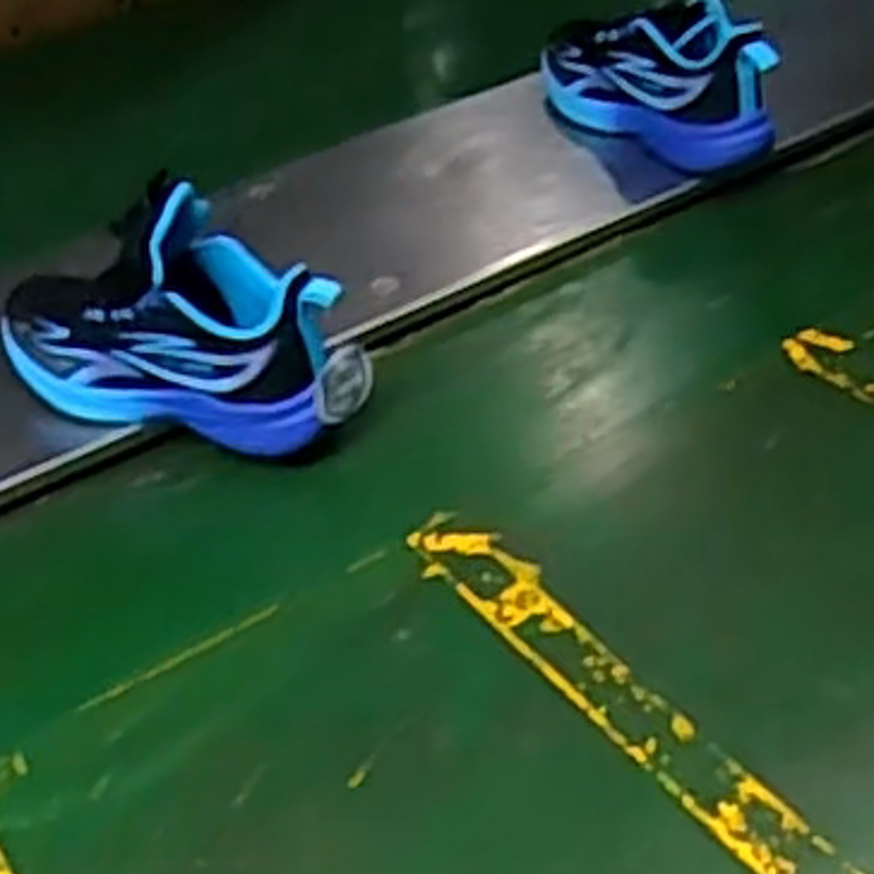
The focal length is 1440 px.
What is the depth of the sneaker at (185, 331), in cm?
86.3
